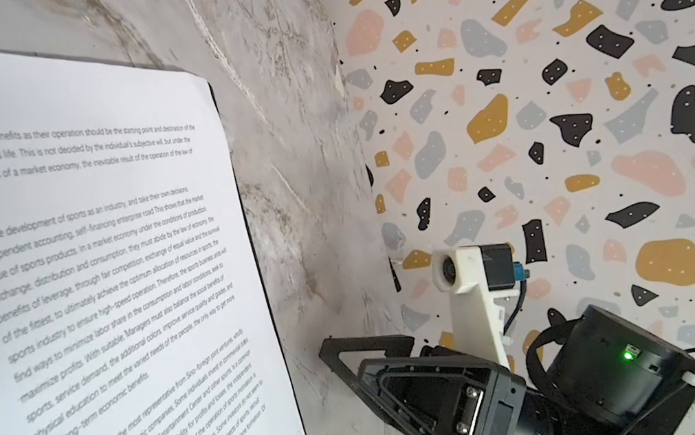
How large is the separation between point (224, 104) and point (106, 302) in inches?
6.89

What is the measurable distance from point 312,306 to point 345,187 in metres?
0.19

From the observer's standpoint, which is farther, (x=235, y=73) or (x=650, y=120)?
(x=650, y=120)

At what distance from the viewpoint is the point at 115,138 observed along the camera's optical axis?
0.642 feet

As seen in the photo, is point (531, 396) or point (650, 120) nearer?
point (531, 396)

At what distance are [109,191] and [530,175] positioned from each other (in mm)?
593

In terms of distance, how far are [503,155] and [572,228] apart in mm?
119

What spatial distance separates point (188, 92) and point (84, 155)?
97mm

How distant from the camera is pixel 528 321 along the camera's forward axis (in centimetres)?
69.4

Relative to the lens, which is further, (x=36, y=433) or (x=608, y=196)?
(x=608, y=196)

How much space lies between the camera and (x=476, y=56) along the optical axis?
0.68 metres

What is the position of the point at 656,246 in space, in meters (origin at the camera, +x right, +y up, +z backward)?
(0.352, -0.031, -0.658)

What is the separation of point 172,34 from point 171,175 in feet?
0.31

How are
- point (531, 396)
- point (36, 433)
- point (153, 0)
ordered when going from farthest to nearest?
1. point (531, 396)
2. point (153, 0)
3. point (36, 433)

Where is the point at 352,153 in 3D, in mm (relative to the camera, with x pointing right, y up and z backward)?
(-1, 74, -595)

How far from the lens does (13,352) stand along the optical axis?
13.0 cm

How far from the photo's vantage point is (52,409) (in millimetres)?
139

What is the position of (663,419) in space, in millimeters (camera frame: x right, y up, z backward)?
(196, -122, -358)

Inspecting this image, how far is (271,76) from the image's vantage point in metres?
0.40

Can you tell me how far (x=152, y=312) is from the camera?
0.20 m

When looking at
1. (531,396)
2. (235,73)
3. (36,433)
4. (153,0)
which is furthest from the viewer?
(531,396)

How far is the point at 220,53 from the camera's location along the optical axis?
0.32 meters

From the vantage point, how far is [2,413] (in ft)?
0.40
